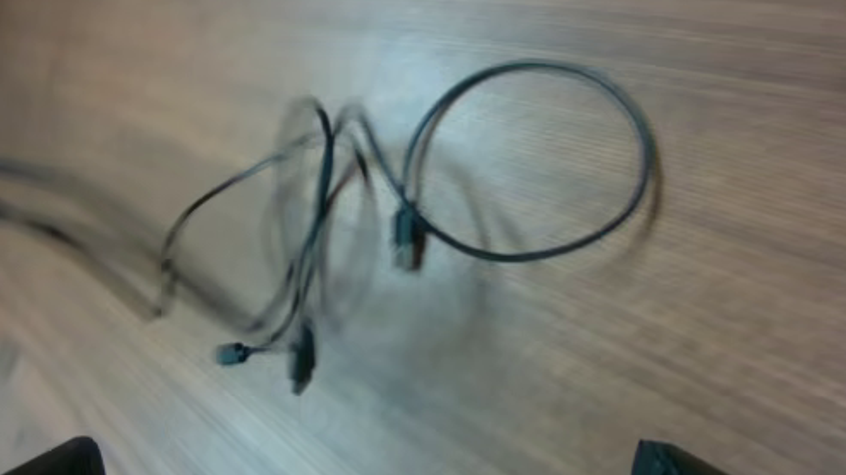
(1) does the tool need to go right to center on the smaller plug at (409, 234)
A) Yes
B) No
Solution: A
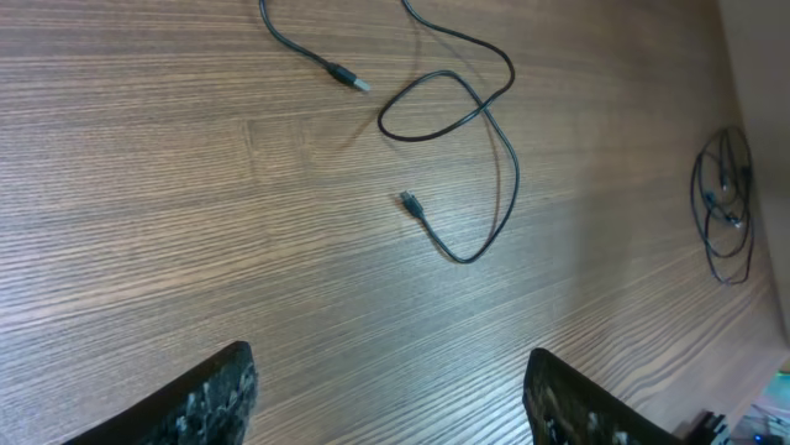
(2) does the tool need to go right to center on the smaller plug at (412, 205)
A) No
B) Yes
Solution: B
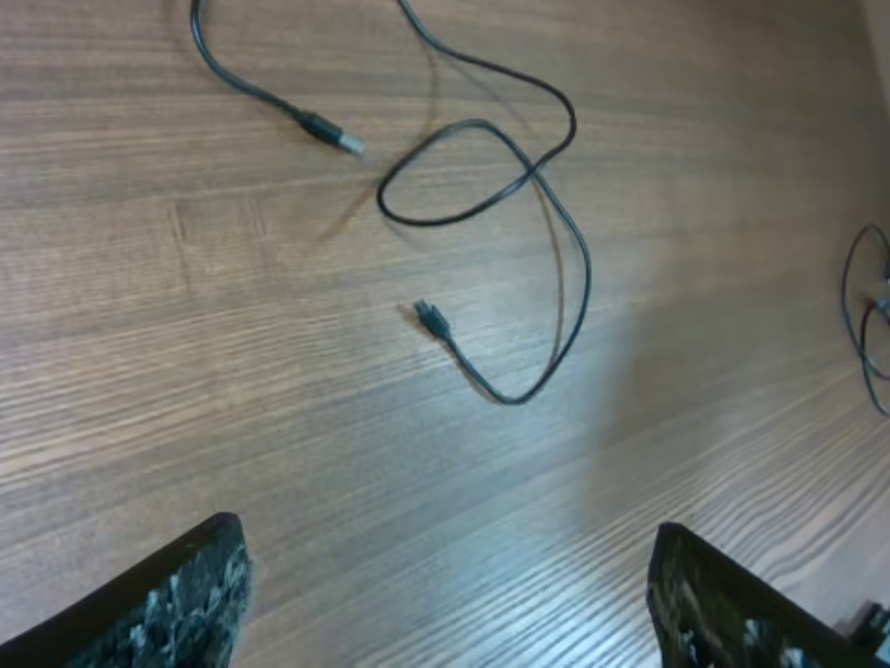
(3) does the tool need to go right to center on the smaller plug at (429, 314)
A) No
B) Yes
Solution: A
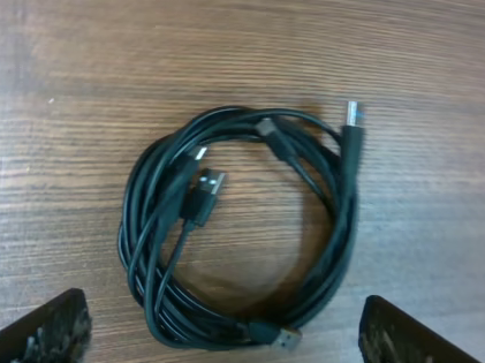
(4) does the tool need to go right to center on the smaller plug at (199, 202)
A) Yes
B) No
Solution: B
